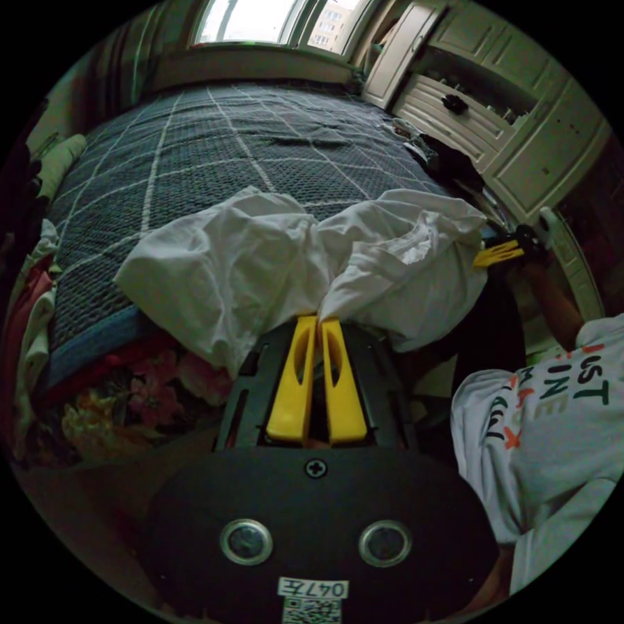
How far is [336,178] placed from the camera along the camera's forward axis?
438mm

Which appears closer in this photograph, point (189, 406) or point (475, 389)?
point (189, 406)

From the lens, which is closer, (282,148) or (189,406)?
(189,406)

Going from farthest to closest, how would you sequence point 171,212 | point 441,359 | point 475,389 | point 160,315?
point 441,359 → point 475,389 → point 171,212 → point 160,315

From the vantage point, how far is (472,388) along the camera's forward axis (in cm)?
40.4

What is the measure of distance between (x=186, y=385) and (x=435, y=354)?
0.897 m

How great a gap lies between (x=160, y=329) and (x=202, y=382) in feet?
0.260

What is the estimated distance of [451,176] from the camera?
750 mm

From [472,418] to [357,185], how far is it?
0.659 meters

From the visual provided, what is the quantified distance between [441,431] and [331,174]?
0.716 m

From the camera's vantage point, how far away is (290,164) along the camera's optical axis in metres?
0.416

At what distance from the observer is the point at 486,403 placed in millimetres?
337

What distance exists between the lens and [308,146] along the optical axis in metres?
0.506

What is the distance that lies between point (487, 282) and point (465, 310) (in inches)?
5.31

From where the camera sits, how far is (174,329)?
173mm

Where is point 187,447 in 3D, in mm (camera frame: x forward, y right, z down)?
(193, -169, 178)

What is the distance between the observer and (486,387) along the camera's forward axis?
0.374 m

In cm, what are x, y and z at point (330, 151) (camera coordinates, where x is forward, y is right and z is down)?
(53.3, 5.6, -53.6)

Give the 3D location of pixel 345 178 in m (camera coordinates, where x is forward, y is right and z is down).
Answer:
(0.455, 0.087, -0.358)

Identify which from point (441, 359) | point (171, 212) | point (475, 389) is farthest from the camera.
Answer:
point (441, 359)

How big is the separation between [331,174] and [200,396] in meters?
0.545

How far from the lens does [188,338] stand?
18.3 cm

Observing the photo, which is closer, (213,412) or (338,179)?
(213,412)
